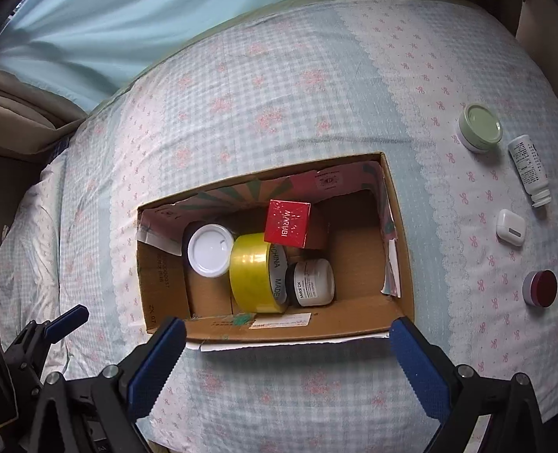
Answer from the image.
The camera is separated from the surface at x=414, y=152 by 286 mm.
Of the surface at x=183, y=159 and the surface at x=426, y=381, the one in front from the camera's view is the surface at x=426, y=381.
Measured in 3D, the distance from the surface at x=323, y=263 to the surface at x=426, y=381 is 204 mm.
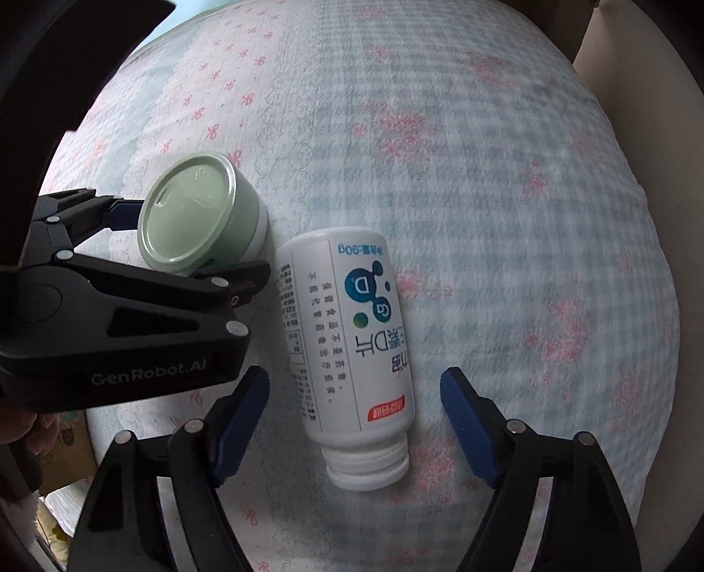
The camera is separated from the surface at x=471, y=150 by 135 mm.
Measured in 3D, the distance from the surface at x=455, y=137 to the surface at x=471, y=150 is 13 mm.
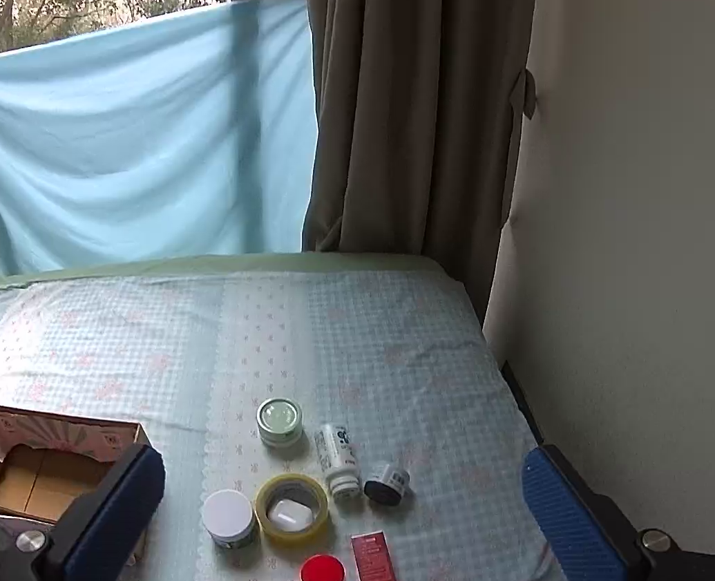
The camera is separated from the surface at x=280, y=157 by 1101 mm.
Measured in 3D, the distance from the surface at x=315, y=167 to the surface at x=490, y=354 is 560 mm.
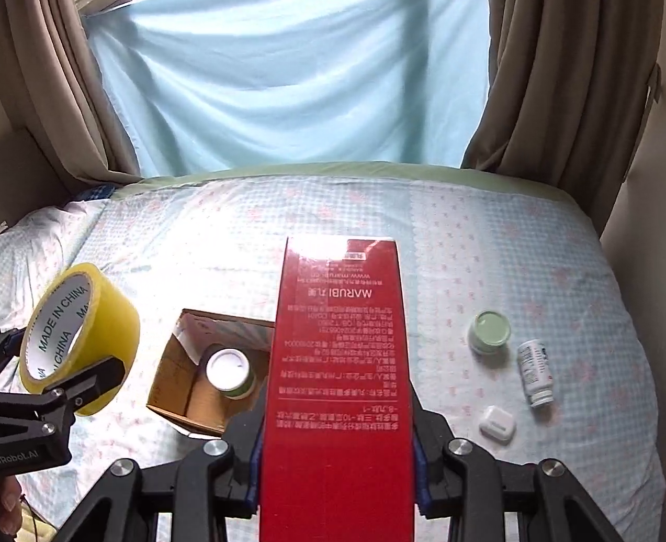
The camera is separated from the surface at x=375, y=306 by 98 mm.
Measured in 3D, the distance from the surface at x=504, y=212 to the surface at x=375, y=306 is 710 mm.
